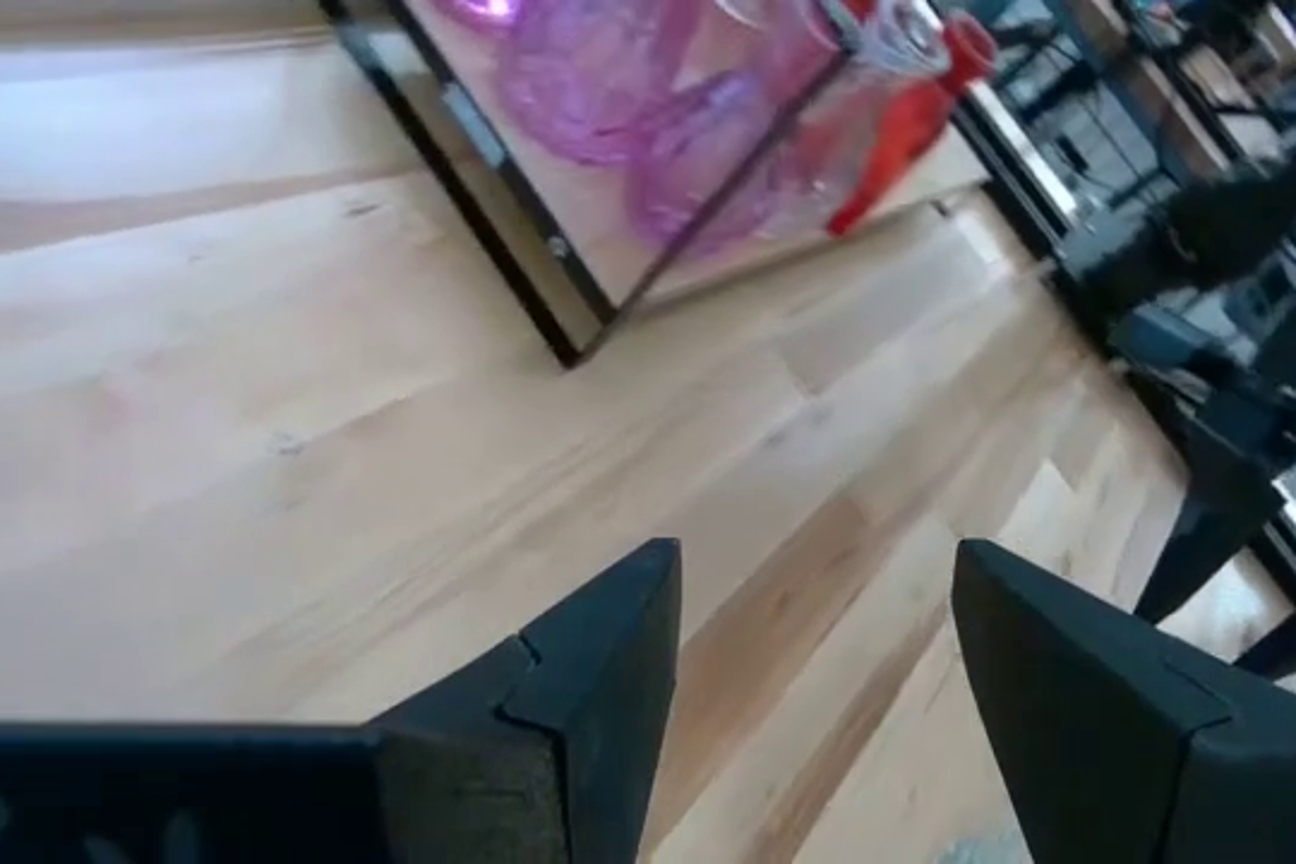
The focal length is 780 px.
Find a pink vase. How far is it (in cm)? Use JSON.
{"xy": [591, 58], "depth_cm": 29.1}
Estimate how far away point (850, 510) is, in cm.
39.8
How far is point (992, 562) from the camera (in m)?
0.095
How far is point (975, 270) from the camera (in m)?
0.607
